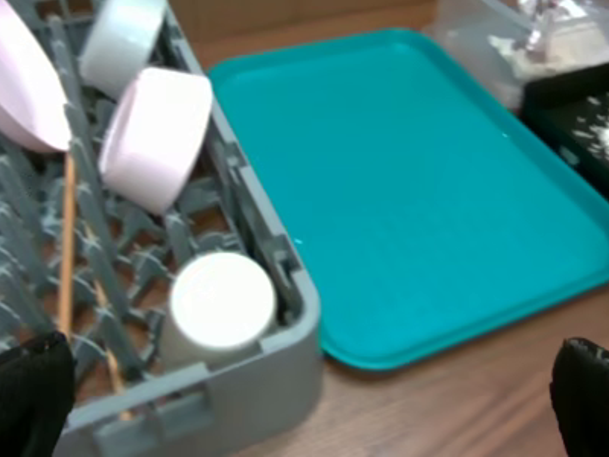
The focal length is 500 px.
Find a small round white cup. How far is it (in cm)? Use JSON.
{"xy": [131, 17], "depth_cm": 44.9}
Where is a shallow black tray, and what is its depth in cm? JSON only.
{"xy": [567, 98], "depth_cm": 57.0}
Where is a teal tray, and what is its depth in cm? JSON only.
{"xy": [452, 230], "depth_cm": 44.1}
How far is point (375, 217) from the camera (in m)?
0.450
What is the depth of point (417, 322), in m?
0.379
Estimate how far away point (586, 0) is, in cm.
74.3
